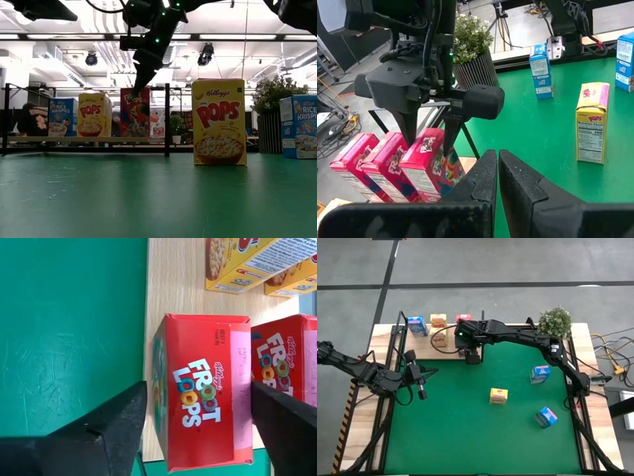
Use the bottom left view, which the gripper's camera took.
Q: How far across, left or right, is the pink cereal box at (200,391) from the jaws in m? Return JSON. Count right as positive.
A: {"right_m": -0.003}
